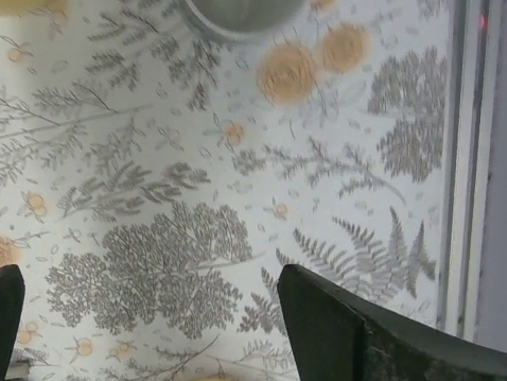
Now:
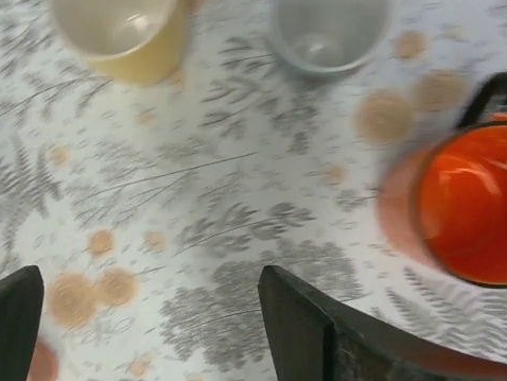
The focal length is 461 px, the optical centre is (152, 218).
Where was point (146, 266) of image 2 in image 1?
[28, 232]
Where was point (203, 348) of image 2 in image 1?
[93, 313]
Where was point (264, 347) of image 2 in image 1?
[156, 309]
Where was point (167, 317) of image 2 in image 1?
[53, 285]
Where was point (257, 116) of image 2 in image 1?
[153, 62]
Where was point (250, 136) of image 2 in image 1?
[145, 85]
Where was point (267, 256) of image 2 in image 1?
[161, 219]
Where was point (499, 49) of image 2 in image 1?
[406, 6]
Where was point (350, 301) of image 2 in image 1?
[241, 263]
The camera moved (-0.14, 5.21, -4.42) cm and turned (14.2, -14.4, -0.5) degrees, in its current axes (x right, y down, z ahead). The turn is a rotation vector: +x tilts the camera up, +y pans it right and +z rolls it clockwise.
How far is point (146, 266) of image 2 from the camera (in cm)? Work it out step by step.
Same point in image 1: (28, 232)
Lens distortion: small
Without the rotation = (28, 232) rotated by (-14.2, 14.4, 0.5) degrees = (144, 347)
Parallax in y = 347 - 266 = 81 px
Pixels from centre = 347 - 218 = 129 px
Depth = (focal length · move down - pixels from centre · move ahead) / parallax = (461 · 5.21 - 129 · (-4.42)) / 81 = (2401.81 - (-570.18)) / 81 = 2971.99 / 81 = 36.7 cm
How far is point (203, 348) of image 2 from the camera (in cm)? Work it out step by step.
Same point in image 1: (93, 313)
Lens distortion: small
Without the rotation = (93, 313) rotated by (-14.2, 14.4, 0.5) degrees = (209, 442)
Parallax in y = 442 - 348 = 94 px
Pixels from centre = 442 - 218 = 224 px
Depth = (focal length · move down - pixels from centre · move ahead) / parallax = (461 · 5.21 - 224 · (-4.42)) / 94 = (2401.81 - (-990.08)) / 94 = 3391.89 / 94 = 36.1 cm
